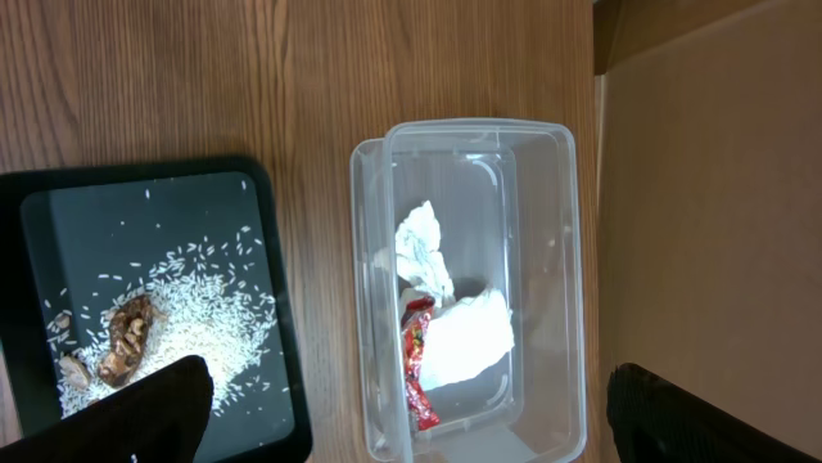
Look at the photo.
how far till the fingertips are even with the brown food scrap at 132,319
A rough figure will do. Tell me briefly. The brown food scrap at 132,319: 186 mm.
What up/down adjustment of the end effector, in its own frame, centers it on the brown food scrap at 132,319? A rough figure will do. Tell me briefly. Move the gripper 128 mm down.
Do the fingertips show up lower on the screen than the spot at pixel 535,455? No.
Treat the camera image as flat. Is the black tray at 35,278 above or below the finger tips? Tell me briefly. In the camera image, the black tray at 35,278 is above the finger tips.
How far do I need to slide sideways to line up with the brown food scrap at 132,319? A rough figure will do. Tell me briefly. Estimate: 217 mm to the left.
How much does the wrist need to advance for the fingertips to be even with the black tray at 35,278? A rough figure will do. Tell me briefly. Something like 190 mm.
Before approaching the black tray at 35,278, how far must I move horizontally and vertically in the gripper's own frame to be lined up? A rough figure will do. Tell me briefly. Go 282 mm to the left and 94 mm down.
